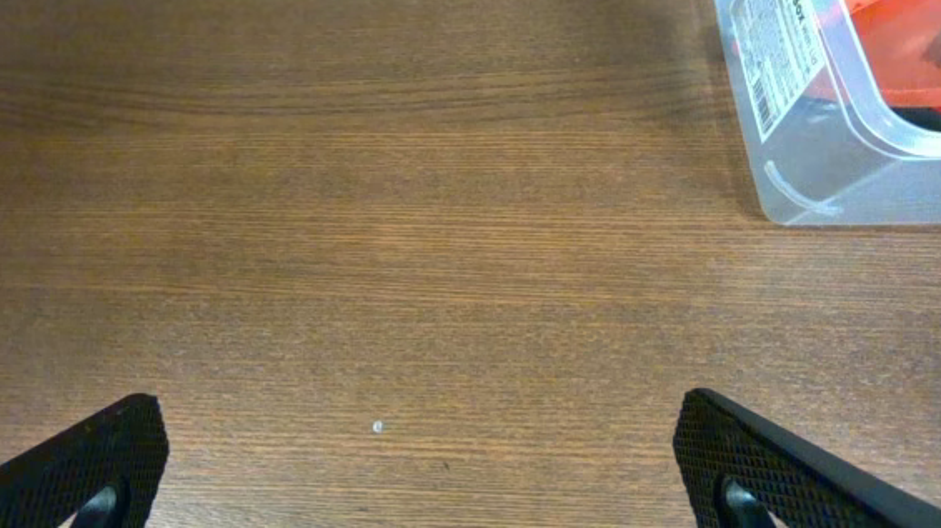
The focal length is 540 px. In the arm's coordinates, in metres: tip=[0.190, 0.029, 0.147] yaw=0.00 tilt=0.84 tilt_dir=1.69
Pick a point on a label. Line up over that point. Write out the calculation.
Label: at (780, 45)
Spot straight below the gripper: (466, 435)
Offset right in the picture ≈ 0.136 m
Offset up in the picture ≈ 0.149 m
Picture right, in the arm's axes = (cos(yaw), sin(yaw)) = (cos(0.00), sin(0.00)) = (1.000, 0.000)
Picture up, in the arm's axes = (-sin(yaw), cos(yaw)) = (0.000, 1.000)
Move = offset right × picture right + offset up × picture up = 0.136 × (1.000, 0.000) + 0.149 × (0.000, 1.000) = (0.136, 0.149) m
Target = tip + move = (0.190, 0.029) + (0.136, 0.149) = (0.326, 0.178) m
Distance to move = √(0.136² + 0.149²) = 0.202 m
Lined up before moving (within 0.02 m)? 0.202 ≥ 0.02, so no
